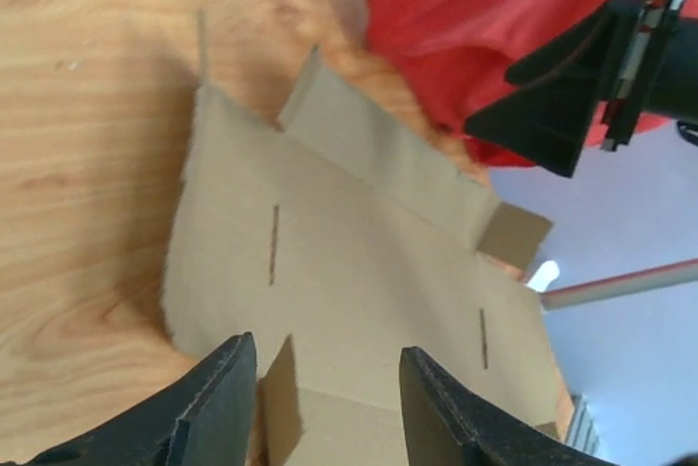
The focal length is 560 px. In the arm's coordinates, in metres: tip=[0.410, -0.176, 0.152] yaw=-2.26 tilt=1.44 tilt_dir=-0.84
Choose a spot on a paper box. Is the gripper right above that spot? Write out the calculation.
Paper box: at (334, 238)
Spot straight below the gripper: (68, 424)
Gap right in the picture: about 0.168 m
Gap up in the picture: about 0.178 m
Picture right, in the arm's axes = (cos(yaw), sin(yaw)) = (cos(-2.26), sin(-2.26)) = (-0.636, -0.772)
Picture up, in the arm's axes = (-sin(yaw), cos(yaw)) = (0.772, -0.636)
Move = gap right * picture right + gap up * picture up = 0.168 * (-0.636, -0.772) + 0.178 * (0.772, -0.636) = (0.031, -0.243) m
Target = tip + move = (0.410, -0.176) + (0.031, -0.243) = (0.441, -0.419) m
Length of the move = sqrt(0.031^2 + (-0.243)^2) = 0.245 m
Lined up (within 0.02 m)? 0.245 >= 0.02, so no
